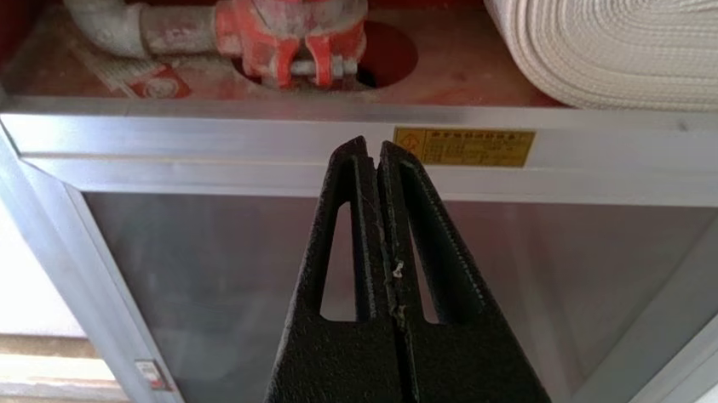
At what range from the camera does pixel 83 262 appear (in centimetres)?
48.9

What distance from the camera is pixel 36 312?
39.21 inches

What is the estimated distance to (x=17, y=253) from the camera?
0.857 metres

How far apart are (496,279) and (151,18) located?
1.186 ft

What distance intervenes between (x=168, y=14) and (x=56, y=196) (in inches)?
6.65

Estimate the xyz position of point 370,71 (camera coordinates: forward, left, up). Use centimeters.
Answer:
(41.8, -0.8, 9.9)

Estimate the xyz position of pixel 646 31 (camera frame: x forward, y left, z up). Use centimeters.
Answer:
(35.7, -18.3, 10.9)

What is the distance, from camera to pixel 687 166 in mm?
390

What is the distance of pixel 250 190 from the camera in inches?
16.29

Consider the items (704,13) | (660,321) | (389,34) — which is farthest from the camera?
(660,321)

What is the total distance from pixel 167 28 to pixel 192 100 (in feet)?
0.225

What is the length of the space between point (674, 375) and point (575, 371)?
0.349 ft

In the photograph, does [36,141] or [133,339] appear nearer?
[36,141]

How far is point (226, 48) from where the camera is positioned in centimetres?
40.2

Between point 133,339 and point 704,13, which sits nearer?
point 704,13

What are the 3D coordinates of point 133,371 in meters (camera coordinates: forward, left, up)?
(0.657, 0.271, -0.204)

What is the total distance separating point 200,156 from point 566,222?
284 millimetres

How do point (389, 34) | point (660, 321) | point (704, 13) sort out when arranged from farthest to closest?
point (660, 321) → point (389, 34) → point (704, 13)

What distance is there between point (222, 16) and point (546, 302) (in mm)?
385

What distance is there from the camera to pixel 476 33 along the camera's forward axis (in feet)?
1.487

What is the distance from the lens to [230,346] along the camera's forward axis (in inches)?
24.12

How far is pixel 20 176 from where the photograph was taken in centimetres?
40.5

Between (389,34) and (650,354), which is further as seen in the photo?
(650,354)
